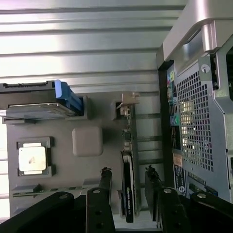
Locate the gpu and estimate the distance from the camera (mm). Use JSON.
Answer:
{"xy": [128, 194], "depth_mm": 248}

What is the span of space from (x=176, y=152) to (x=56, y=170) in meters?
0.20

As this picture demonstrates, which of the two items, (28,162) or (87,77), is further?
(87,77)

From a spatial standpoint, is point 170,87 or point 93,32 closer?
point 170,87

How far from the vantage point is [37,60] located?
1.113ft

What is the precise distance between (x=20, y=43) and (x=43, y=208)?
335 mm

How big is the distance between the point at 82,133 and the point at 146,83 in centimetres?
19.1

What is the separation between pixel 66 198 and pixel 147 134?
0.25 m

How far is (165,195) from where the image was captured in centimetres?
10.0

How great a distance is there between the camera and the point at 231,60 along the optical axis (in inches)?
12.84

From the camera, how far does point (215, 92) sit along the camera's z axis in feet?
0.61

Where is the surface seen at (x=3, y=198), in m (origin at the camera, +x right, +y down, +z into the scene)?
(-0.190, 0.138, 0.321)

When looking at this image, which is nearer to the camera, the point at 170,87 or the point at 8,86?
the point at 8,86

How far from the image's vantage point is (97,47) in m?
0.34

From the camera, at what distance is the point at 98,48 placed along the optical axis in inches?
13.49

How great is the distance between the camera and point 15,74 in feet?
1.10

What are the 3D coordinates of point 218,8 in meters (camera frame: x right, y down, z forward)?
(0.094, -0.101, 0.175)

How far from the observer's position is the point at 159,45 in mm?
344
